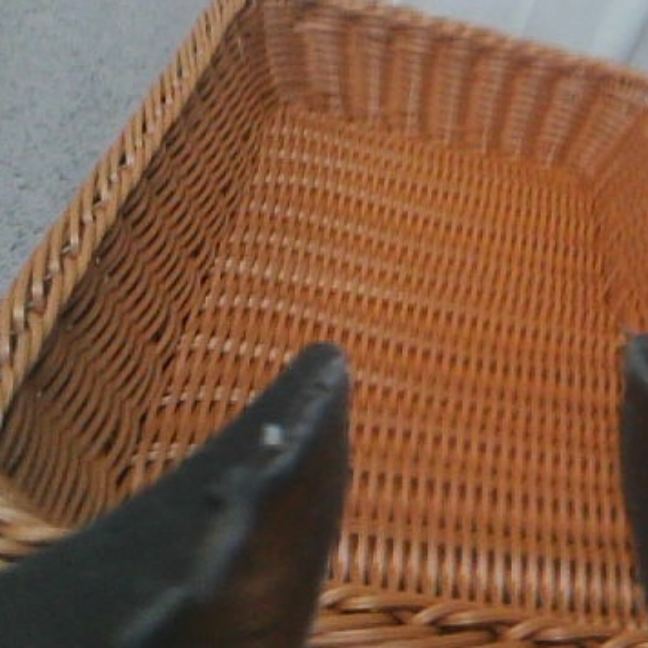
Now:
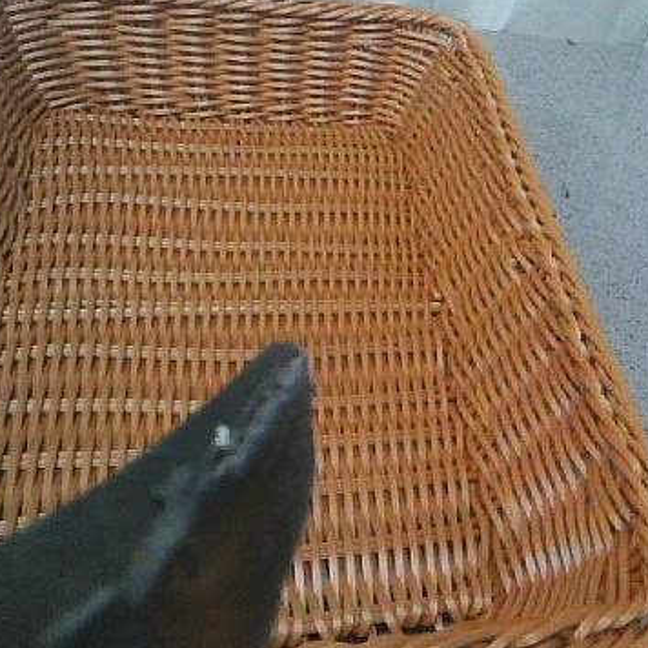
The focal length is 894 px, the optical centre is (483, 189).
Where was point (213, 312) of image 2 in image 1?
[409, 303]
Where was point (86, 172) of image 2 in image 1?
[306, 160]
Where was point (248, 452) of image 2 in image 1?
on the gripper
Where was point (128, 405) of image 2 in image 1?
hidden
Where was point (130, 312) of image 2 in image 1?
[335, 287]
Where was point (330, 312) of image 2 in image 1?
[511, 326]
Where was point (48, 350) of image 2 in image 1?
[262, 303]
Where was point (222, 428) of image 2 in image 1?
on the gripper
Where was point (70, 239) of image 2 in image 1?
[287, 214]
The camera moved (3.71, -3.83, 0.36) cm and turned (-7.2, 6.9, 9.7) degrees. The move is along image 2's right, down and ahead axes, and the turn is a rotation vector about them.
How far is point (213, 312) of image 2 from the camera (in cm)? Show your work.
Match in image 1: (409, 303)
Lens distortion: small
Without the rotation = (409, 303) rotated by (7.2, -6.9, -9.7) degrees = (312, 211)
Parallax in y = 211 - 312 = -101 px
Pixels from centre = 211 - 189 = 22 px
Depth = (focal length * move down - pixels from centre * move ahead) / parallax = (894 * (-3.83) - 22 * 0.36) / (-101) = (-3424.02 - 7.92) / (-101) = -3431.94 / (-101) = 34.0 cm
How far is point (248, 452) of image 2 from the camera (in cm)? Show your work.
Match in image 1: it moves with the camera, so can't triangulate
Depth ≈ 8.4 cm
